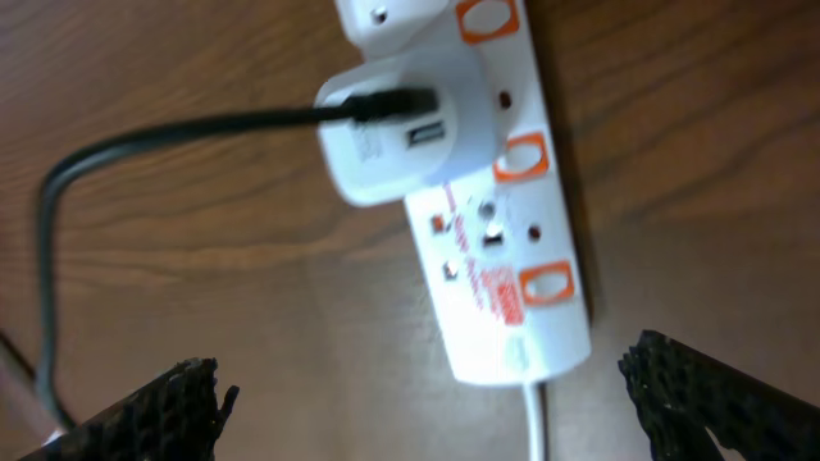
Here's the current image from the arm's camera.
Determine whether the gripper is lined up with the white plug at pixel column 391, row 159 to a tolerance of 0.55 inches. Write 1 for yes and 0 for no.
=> 0
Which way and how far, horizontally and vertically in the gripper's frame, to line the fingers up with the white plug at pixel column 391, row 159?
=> 0.2 inches to the left and 1.3 inches up
